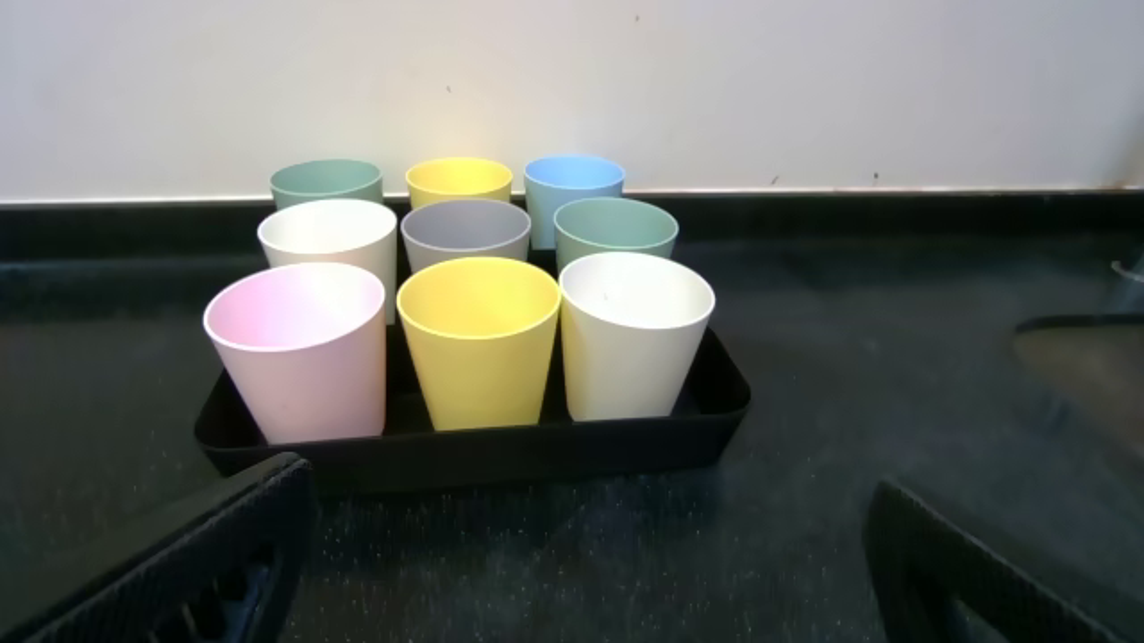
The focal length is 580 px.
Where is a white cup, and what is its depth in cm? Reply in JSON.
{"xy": [637, 306], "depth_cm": 30.4}
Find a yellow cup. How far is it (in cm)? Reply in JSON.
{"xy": [478, 302], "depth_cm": 30.1}
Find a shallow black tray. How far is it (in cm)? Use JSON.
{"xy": [415, 458], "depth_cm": 26.4}
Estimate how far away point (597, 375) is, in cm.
27.1
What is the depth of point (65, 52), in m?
0.395
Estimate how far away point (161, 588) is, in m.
0.069
